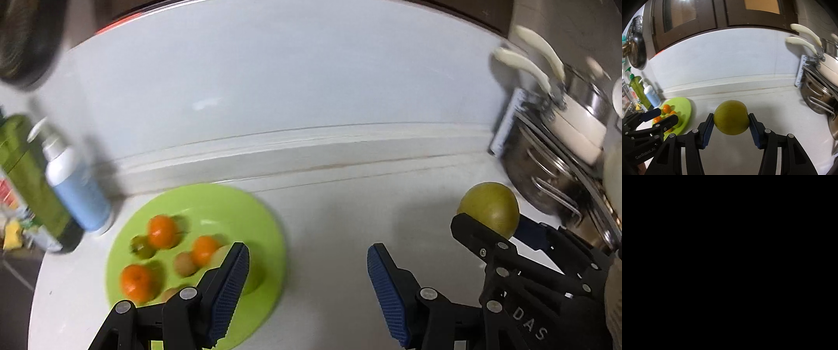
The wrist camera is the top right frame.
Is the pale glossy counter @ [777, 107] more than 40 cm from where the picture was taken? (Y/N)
N.

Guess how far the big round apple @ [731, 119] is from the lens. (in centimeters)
The big round apple @ [731, 119] sits about 9.7 cm away.

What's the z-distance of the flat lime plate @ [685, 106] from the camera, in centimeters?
About 29.6 cm from the camera.

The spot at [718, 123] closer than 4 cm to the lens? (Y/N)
N.

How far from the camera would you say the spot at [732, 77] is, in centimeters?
It's about 33.1 cm away.

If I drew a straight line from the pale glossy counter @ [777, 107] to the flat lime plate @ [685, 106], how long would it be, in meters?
I get 0.348 m.

